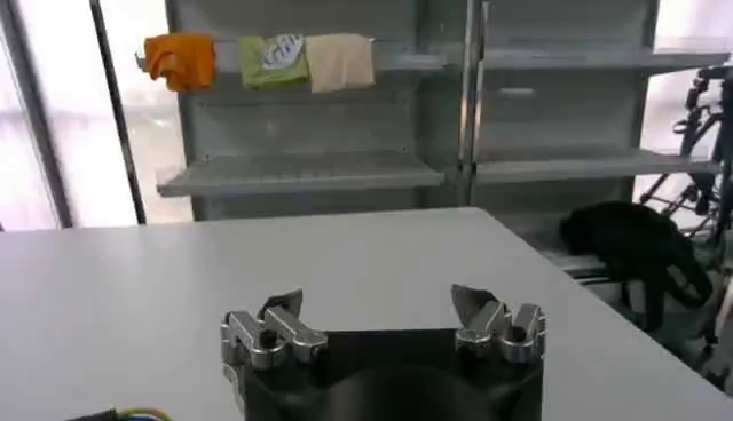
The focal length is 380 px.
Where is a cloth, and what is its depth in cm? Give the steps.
Pixel: (179, 53)
Endpoints: (147, 62), (214, 62)
Size in the image = 214 - 147 = 67 px
Physical size ≈ 18.6 cm
Distance = focal length * physical size / size in the image = 380 * 18.6 / 67 = 105.5 cm
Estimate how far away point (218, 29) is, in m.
1.405
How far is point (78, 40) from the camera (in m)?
1.551
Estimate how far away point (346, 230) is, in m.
0.619
